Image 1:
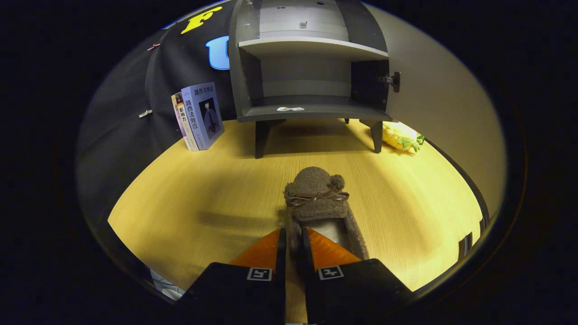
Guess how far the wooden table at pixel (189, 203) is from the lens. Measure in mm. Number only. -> 233
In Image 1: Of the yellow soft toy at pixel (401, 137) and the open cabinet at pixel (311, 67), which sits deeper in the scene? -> open cabinet
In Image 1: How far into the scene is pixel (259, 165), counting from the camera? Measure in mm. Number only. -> 328
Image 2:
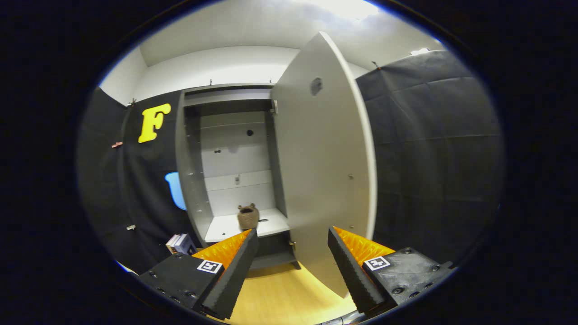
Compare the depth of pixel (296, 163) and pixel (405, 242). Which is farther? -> pixel (405, 242)
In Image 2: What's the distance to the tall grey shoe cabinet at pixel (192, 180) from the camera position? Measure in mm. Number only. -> 439
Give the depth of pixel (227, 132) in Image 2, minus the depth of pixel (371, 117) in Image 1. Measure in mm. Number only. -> 408
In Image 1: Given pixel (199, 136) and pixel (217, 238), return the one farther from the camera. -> pixel (199, 136)
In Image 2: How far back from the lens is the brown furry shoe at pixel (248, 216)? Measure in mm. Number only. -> 495
